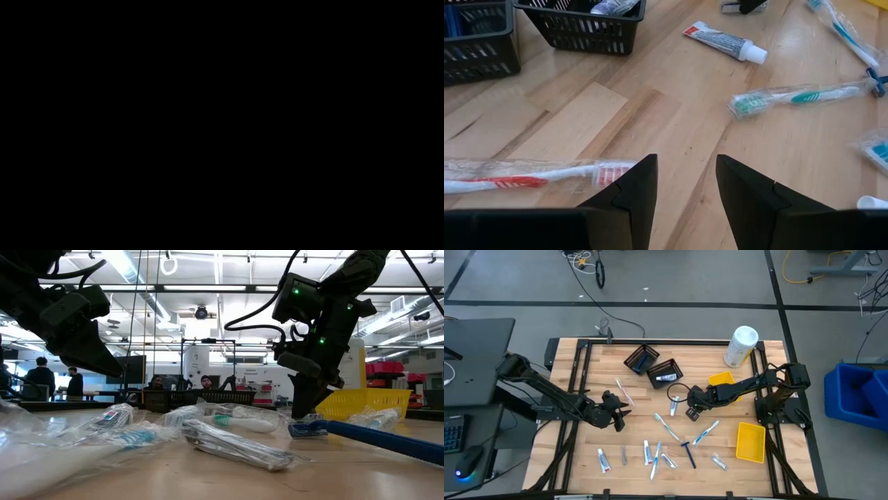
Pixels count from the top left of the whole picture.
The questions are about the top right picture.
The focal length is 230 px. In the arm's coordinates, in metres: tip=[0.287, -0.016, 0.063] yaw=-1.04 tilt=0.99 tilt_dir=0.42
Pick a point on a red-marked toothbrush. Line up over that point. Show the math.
Red-marked toothbrush: pixel (528, 175)
Going straight down, the gripper lands at: (666, 209)
Offset right in the image ≈ -0.098 m
Offset up in the image ≈ 0.015 m
Image right, in the arm's axes = (cos(yaw), sin(yaw)) = (cos(-1.04), sin(-1.04)) = (0.506, -0.862)
Image up, in the arm's axes = (-sin(yaw), cos(yaw)) = (0.862, 0.506)
Move = offset right * image right + offset up * image up = -0.098 * (0.506, -0.862) + 0.015 * (0.862, 0.506) = (-0.037, 0.092) m
New position = tip + move = (0.287, -0.016) + (-0.037, 0.092) = (0.250, 0.076) m
Length of the move = sqrt((-0.037)^2 + 0.092^2) = 0.099 m
Lined up to begin with (within 0.02 m)? 0.099 >= 0.02, so no
